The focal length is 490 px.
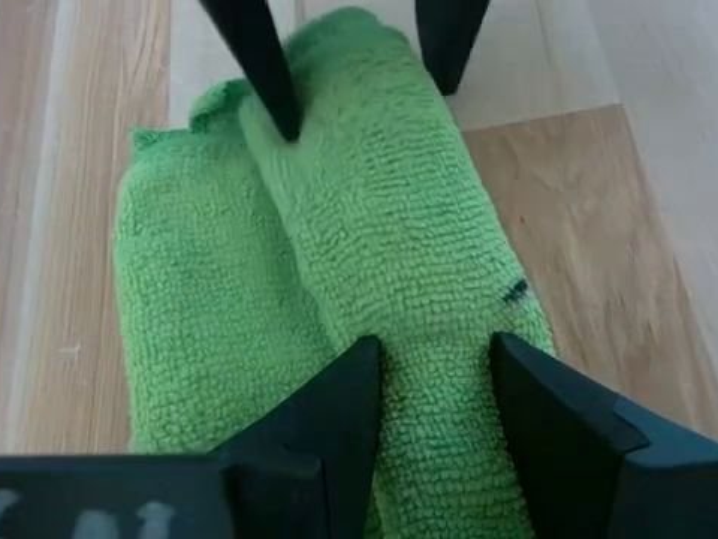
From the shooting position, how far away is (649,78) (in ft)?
0.435

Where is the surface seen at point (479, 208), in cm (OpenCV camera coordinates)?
(2.8, -1.4, 10.9)

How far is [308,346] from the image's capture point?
11.3 centimetres

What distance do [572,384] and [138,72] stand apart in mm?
158

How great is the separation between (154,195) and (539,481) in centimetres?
10.9

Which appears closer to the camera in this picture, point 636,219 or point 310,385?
point 310,385

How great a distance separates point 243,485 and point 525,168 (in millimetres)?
120

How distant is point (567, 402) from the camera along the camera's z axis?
70mm

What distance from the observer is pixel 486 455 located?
0.305ft

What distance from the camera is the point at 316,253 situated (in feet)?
0.368

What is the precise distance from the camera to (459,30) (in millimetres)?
123

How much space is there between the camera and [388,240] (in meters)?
0.108

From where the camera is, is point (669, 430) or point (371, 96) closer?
point (669, 430)

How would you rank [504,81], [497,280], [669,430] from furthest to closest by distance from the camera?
[504,81]
[497,280]
[669,430]

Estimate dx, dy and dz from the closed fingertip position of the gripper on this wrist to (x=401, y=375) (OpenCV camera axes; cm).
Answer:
(-0.8, 0.1, -1.0)

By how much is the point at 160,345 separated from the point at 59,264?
0.057m

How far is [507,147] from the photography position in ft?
0.447

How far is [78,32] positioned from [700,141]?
19.7 centimetres

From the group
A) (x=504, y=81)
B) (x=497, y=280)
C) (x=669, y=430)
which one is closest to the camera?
(x=669, y=430)

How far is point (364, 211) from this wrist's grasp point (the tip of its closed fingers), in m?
0.037

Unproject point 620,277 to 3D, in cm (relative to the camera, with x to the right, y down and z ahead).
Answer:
(6.7, 0.2, 12.0)

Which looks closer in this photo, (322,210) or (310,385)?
(310,385)

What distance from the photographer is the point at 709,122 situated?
0.412 feet

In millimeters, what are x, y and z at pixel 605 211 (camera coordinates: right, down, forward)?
(66, -15, 125)

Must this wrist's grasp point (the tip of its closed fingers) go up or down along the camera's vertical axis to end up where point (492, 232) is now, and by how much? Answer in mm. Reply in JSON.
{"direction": "up", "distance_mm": 28}

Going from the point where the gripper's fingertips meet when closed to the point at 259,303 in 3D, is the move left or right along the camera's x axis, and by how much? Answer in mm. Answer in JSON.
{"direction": "left", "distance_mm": 41}
